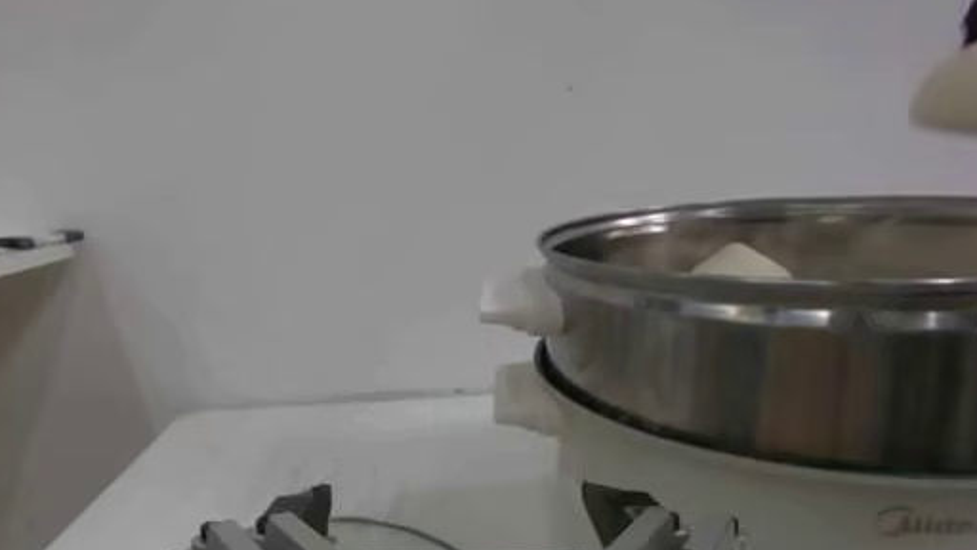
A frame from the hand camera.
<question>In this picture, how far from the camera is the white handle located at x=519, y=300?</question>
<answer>About 33.8 centimeters</answer>
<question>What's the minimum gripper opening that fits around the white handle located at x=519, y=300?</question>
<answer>About 4.3 centimeters</answer>
